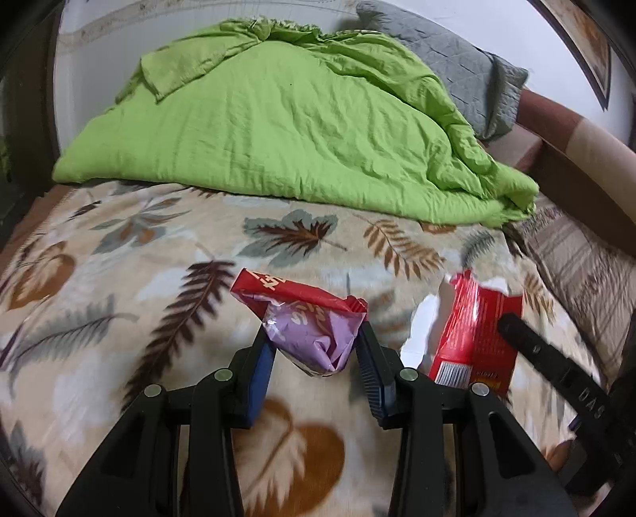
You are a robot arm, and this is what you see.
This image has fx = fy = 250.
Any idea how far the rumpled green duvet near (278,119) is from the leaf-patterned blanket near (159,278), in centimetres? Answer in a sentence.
That's roughly 36.2 centimetres.
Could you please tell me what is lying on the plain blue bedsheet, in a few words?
The sheet is beige with leaves, not plain blue.
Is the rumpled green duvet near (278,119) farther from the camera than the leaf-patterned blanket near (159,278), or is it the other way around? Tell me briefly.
Looks like the rumpled green duvet.
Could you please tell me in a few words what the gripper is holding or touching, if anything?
A shiny red and purple wrapper
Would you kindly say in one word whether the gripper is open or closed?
Open
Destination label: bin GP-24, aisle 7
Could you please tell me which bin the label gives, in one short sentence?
The label gives bin GP-24.
